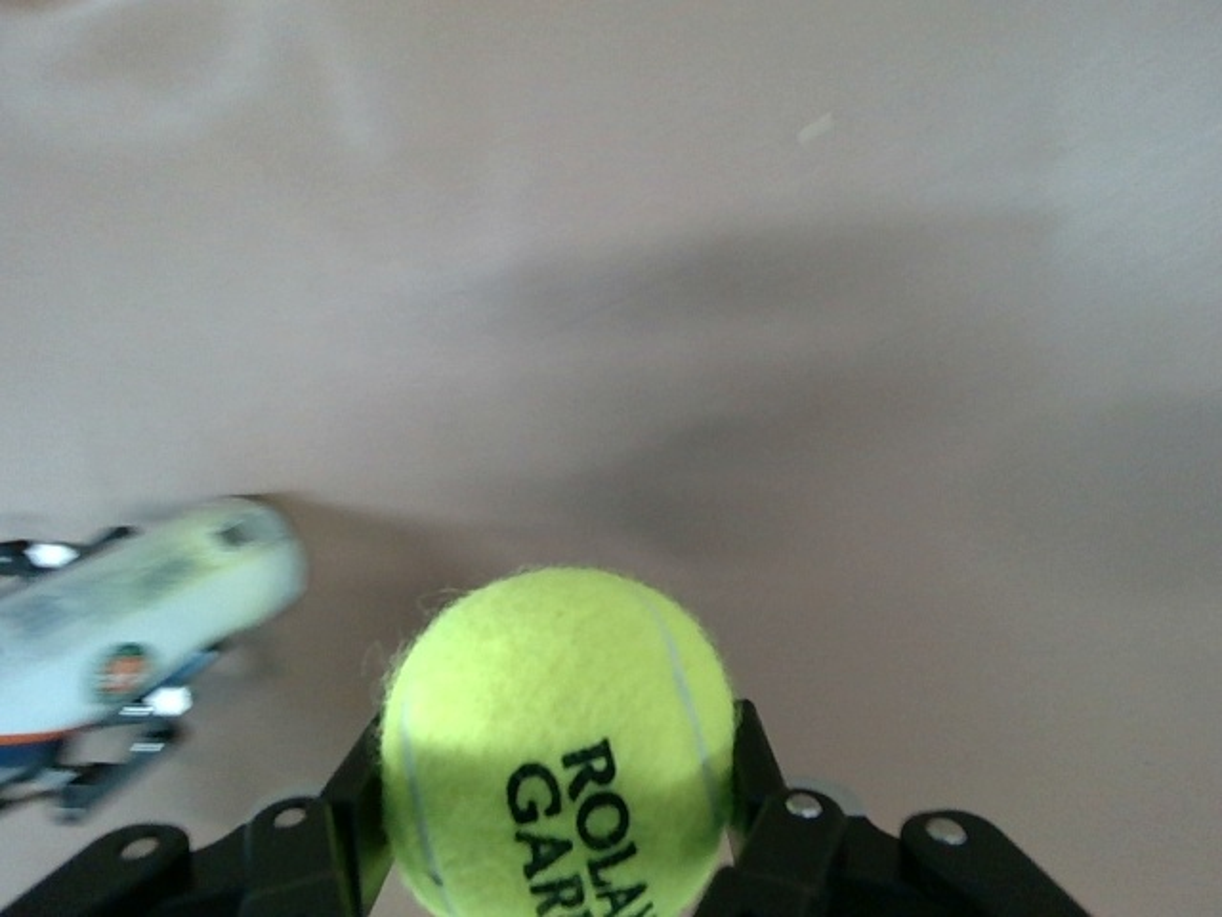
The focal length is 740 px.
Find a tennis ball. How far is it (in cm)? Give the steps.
Pixel: (558, 721)
Edge pixels: (380, 742), (732, 742)
Span in the image = 732 - 380 = 352 px
Actual span ~ 6.4 cm
Depth = focal length * actual span / span in the image = 740 * 6.4 / 352 = 13.5 cm
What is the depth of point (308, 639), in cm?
44.0
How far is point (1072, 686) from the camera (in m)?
0.276
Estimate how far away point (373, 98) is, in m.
0.329
